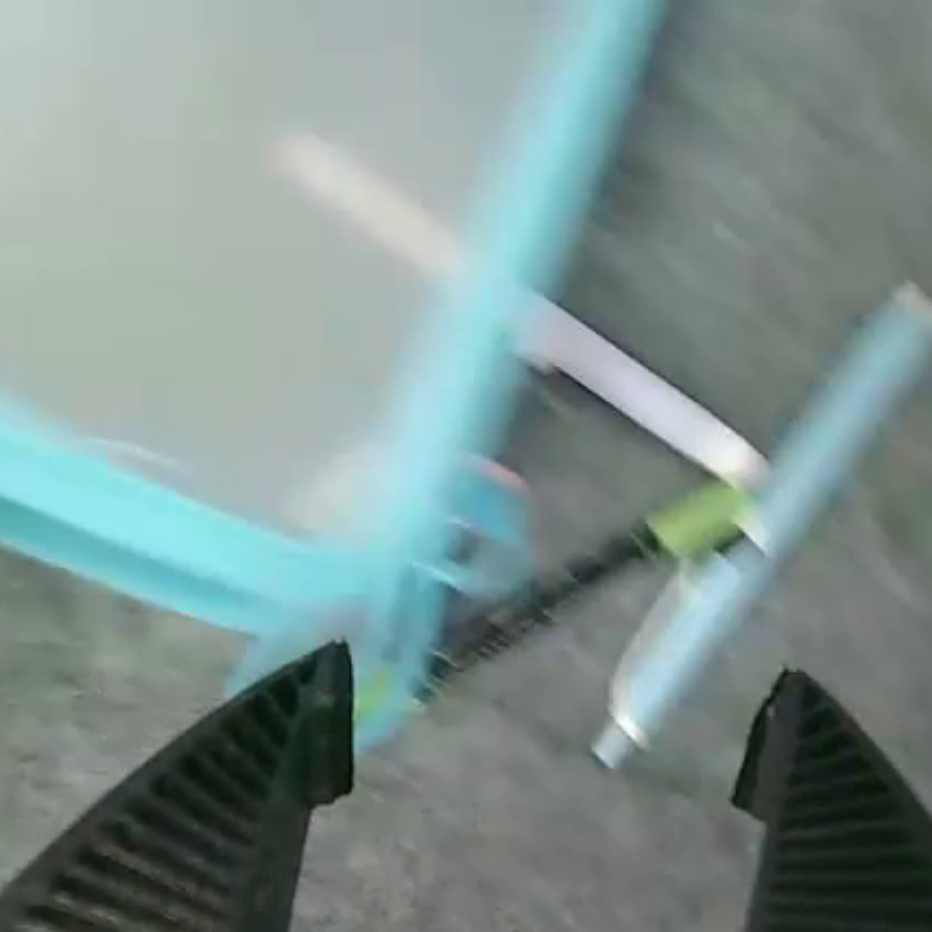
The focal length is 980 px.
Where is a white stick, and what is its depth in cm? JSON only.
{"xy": [596, 372], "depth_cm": 25.2}
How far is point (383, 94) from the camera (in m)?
0.241
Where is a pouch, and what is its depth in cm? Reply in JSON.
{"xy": [158, 265], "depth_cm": 24.6}
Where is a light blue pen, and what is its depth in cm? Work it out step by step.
Pixel: (791, 490)
Edges: (594, 745), (931, 300)
Apparent span = sqrt((931 - 594)^2 + (745 - 300)^2) = 558 px
Real span: about 14.6 cm
Distance = focal length * real span / apparent span = 980 * 14.6 / 558 = 25.6 cm
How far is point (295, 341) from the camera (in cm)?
25.1
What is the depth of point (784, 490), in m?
0.260
